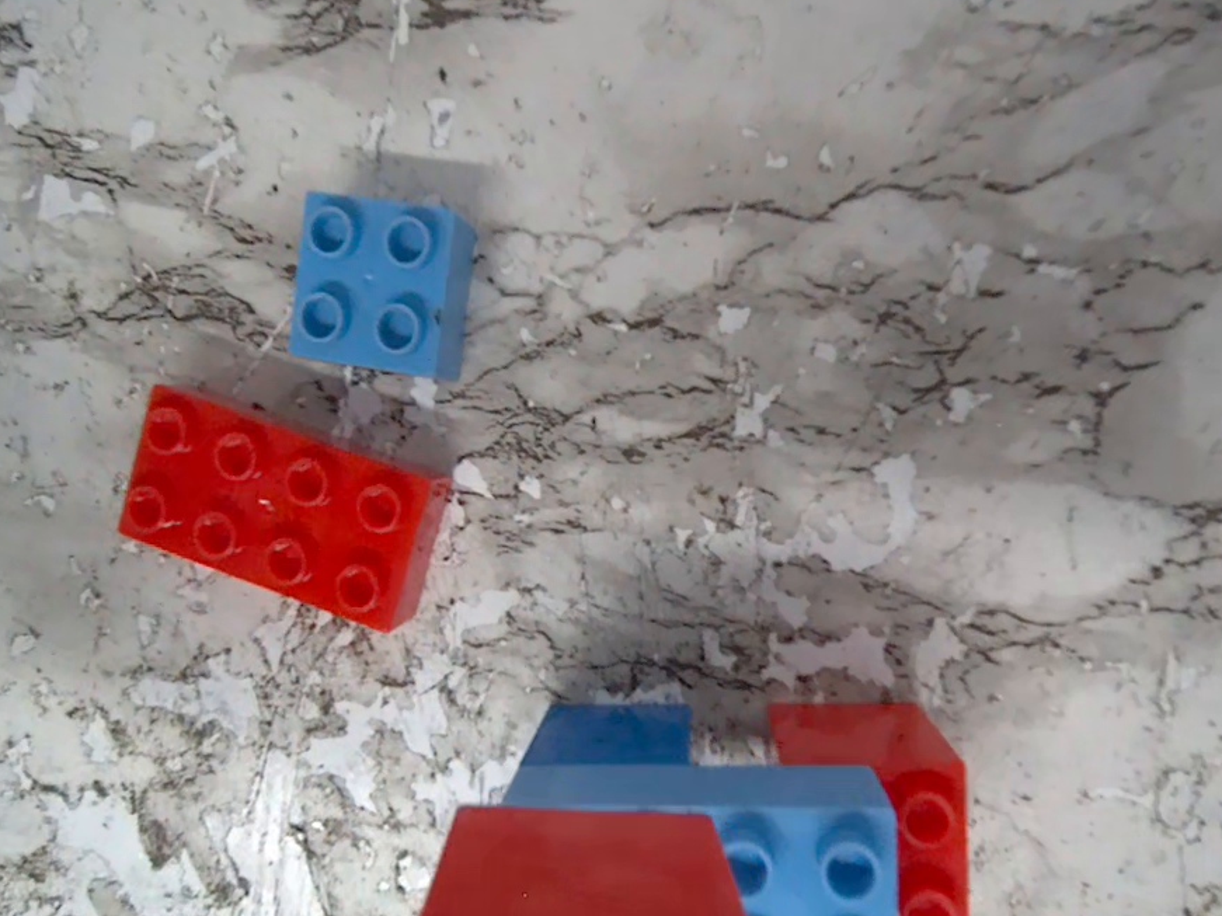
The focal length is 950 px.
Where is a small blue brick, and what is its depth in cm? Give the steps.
Pixel: (383, 270)
Opposite edges: (296, 276), (467, 296)
Size in pixels = sqrt((467 - 296)^2 + (296 - 276)^2) = 172 px
Physical size: about 3.5 cm
Depth = focal length * physical size / size in pixels = 950 * 3.5 / 172 = 19.3 cm
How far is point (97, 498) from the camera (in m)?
0.225
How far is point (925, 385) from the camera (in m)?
0.198
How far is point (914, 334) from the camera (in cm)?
19.7
